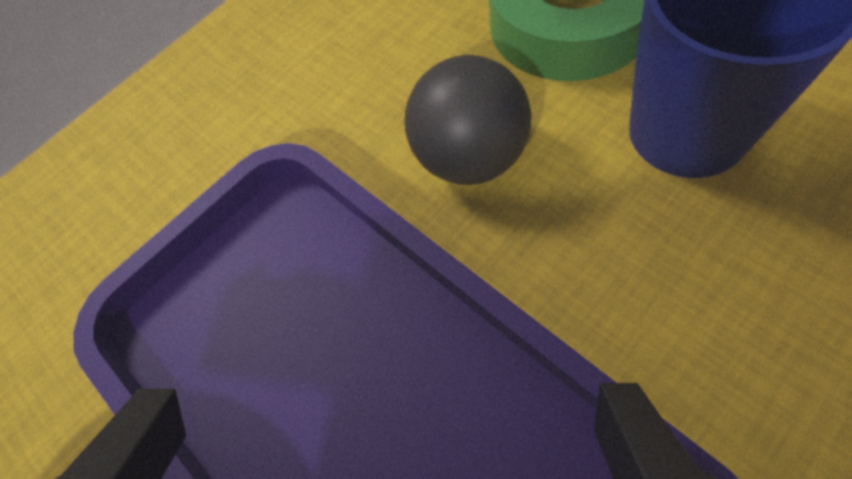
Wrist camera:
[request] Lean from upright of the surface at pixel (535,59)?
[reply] Approximately 0 deg
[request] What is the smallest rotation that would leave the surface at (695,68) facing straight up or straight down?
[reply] Approximately 85 deg
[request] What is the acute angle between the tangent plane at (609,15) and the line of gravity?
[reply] Approximately 90 deg
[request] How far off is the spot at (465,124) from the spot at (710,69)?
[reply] Approximately 2.4 in
